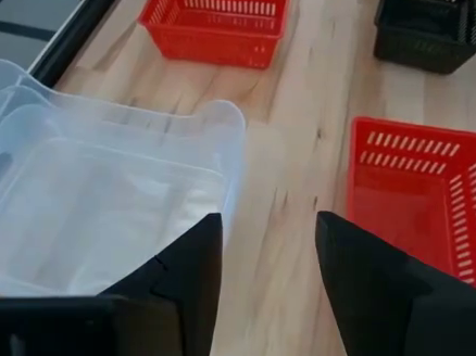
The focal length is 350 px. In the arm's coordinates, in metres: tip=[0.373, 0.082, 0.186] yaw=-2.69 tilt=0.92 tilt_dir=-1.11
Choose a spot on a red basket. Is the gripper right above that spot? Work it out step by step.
Red basket: pixel (426, 201)
Where the gripper would land: (253, 327)
Gap right in the image ~ 0.161 m
Gap up in the image ~ 0.104 m
Image right, in the arm's axes = (cos(yaw), sin(yaw)) = (cos(-2.69), sin(-2.69)) = (-0.900, -0.436)
Image up, in the arm's axes = (-sin(yaw), cos(yaw)) = (0.436, -0.900)
Move = gap right * image right + gap up * image up = 0.161 * (-0.900, -0.436) + 0.104 * (0.436, -0.900) = (-0.100, -0.164) m
New position = tip + move = (0.373, 0.082) + (-0.100, -0.164) = (0.273, -0.082) m
Length of the move = sqrt((-0.100)**2 + (-0.164)**2) = 0.192 m
Lined up (within 0.02 m)? 0.192 >= 0.02, so no
